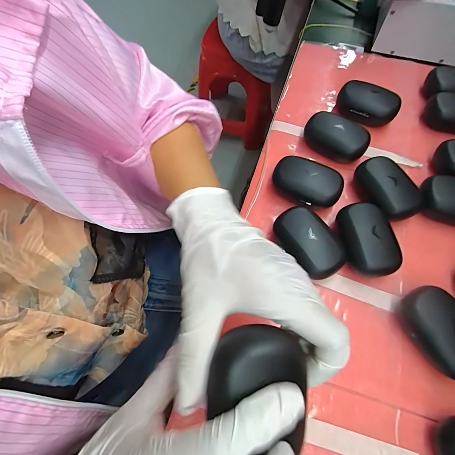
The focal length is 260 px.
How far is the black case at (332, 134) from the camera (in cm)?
36.3
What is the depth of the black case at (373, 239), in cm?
30.2
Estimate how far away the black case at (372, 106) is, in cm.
39.1
